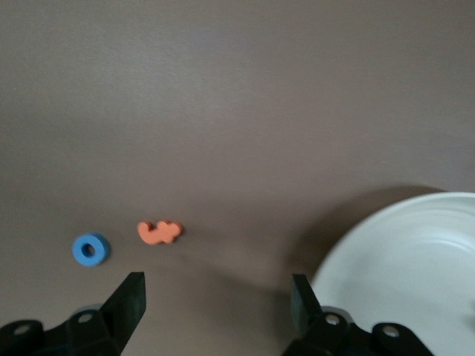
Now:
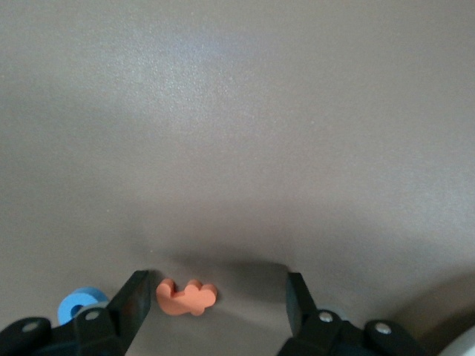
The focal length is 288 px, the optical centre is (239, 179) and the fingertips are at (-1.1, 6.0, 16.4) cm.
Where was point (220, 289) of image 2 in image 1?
[184, 224]
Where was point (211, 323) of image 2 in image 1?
[179, 248]
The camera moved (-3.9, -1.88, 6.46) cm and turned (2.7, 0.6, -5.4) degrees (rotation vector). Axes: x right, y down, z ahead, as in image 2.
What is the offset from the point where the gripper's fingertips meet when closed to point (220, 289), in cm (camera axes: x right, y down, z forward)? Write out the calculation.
Match in image 1: (184, 224)
Lens distortion: small
Without the rotation = (184, 224) rotated by (-2.7, -0.6, 5.4) degrees = (176, 233)
Shift in y = 233 - 289 = -56 px
Pixels from centre = 233 - 179 = 54 px
Depth = (focal length * move down - pixels from centre * move ahead) / shift = (288 * (-1.88) - 54 * 6.46) / (-56) = (-541.44 - 348.84) / (-56) = -890.28 / (-56) = 15.9 cm
Right of the camera = (x - centre x) * depth / focal length = (220 - 239) * 15.9 / 288 = -1.0 cm
Down from the camera = (y - centre y) * depth / focal length = (289 - 179) * 15.9 / 288 = 6.1 cm
Offset = (right, down, depth) - fingertips = (-1.0, 6.1, 15.9) - (-1.1, 6.0, 16.4) = (0.1, 0.1, -0.5) cm
Would closing now pinch that exact spot? yes
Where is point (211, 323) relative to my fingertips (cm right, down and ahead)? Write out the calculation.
Match in image 1: (179, 248)
Lens distortion: small
Without the rotation = (179, 248) rotated by (-2.7, -0.6, 5.4) degrees = (168, 256)
Shift in y = 256 - 323 = -67 px
Pixels from centre = 256 - 179 = 77 px
Depth = (focal length * move down - pixels from centre * move ahead) / shift = (288 * (-1.88) - 77 * 6.46) / (-67) = (-541.44 - 497.42) / (-67) = -1038.86 / (-67) = 15.5 cm
Right of the camera ~ -1.5 cm
Down from the camera ~ 7.9 cm
Offset = (right, down, depth) - fingertips = (-1.5, 7.9, 15.5) - (-1.1, 6.0, 16.4) = (-0.4, 1.9, -0.9) cm
Would closing now pinch that exact spot? maybe
